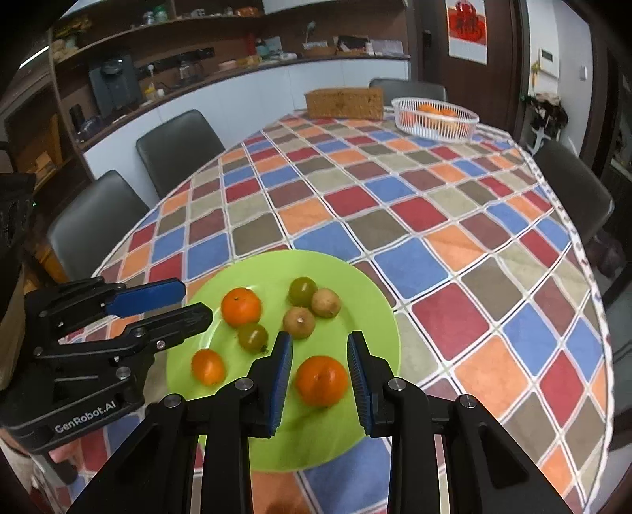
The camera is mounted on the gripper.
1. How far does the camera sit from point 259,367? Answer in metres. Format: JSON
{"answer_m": 0.090}
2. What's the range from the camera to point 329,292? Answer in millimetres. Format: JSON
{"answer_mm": 219}
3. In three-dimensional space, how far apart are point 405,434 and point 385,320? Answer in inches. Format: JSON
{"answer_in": 6.1}
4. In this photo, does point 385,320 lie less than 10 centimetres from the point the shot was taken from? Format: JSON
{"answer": false}
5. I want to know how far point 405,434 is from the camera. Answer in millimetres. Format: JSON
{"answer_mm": 54}
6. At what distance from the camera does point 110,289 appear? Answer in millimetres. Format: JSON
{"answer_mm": 112}
